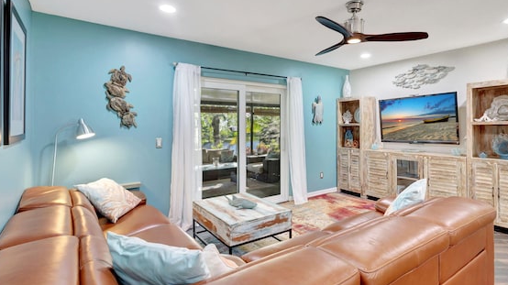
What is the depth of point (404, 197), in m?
2.23
